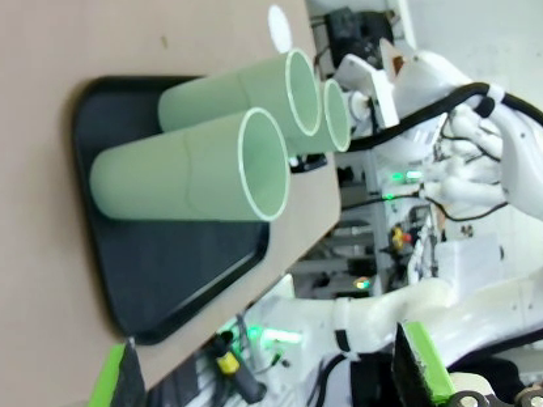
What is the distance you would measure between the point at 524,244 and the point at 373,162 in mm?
2985

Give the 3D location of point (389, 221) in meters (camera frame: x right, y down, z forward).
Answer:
(0.541, 0.088, 2.141)

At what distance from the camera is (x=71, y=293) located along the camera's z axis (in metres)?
0.37

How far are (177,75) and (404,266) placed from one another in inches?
79.36

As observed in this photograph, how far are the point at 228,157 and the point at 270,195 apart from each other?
7.7 cm

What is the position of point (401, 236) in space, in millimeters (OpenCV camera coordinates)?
(627, 162, 2244)

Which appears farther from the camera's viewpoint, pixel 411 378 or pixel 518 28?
pixel 518 28

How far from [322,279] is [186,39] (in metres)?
2.35

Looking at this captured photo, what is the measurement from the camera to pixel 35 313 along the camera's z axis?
33.6 centimetres

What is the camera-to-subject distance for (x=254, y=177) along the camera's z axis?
403 mm

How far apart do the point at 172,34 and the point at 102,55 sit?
0.13 meters

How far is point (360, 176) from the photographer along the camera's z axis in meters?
2.27

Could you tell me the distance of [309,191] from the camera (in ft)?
2.95

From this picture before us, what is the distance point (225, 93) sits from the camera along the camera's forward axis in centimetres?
44.7

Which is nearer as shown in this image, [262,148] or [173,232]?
[262,148]

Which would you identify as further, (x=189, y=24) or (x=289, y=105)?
(x=189, y=24)

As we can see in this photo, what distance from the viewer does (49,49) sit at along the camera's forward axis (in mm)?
362

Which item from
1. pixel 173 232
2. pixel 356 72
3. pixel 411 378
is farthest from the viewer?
pixel 356 72

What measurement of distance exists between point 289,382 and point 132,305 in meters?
0.64

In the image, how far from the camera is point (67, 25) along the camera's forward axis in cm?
38.1

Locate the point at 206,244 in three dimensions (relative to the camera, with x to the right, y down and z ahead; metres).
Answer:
(-0.078, 0.049, 0.565)

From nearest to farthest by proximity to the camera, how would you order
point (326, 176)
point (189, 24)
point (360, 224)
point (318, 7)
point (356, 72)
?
1. point (189, 24)
2. point (356, 72)
3. point (326, 176)
4. point (360, 224)
5. point (318, 7)

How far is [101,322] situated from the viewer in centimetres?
40.0
